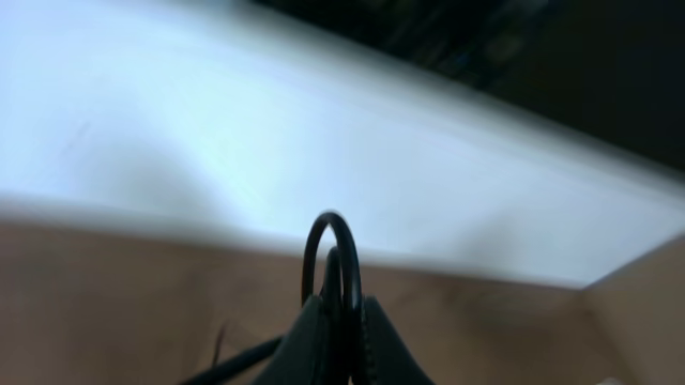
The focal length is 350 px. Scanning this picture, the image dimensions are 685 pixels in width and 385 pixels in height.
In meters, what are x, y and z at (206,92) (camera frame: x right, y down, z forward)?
(-0.171, -0.124, 0.426)

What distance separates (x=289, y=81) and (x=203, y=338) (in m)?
0.385

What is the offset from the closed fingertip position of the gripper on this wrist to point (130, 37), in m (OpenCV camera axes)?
(-0.230, -0.200, 0.273)

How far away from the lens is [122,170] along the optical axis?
0.499m

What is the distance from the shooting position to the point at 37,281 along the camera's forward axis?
0.467 meters

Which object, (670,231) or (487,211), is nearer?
(487,211)

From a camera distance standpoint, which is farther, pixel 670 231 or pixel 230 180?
pixel 670 231

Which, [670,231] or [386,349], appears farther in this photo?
[670,231]

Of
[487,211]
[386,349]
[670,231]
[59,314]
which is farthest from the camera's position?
[670,231]

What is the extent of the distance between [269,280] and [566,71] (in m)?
0.658

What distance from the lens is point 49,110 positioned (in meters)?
0.417

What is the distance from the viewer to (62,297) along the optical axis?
0.467 m

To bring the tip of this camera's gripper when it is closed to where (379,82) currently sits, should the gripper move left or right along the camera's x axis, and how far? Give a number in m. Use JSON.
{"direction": "right", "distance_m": 0.045}

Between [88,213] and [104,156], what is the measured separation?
13.8 centimetres

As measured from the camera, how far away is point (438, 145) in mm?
541

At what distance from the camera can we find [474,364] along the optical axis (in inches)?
26.60

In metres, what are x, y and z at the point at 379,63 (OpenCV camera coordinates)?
(0.044, -0.167, 0.447)

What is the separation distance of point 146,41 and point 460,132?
16.71 inches

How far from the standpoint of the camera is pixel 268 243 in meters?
0.662

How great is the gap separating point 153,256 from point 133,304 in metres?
0.083

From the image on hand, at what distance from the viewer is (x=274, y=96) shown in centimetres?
44.3

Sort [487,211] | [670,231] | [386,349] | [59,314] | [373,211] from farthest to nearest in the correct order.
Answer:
[670,231], [487,211], [373,211], [59,314], [386,349]

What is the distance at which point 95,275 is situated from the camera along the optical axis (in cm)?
50.1

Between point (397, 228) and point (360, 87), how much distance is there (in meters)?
0.332

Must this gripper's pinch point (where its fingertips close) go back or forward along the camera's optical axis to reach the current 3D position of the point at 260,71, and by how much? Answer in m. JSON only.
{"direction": "forward", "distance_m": 0.320}

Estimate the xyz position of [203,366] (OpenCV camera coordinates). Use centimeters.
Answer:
(-19.8, 24.3, 48.4)

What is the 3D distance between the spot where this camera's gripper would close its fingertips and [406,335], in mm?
618
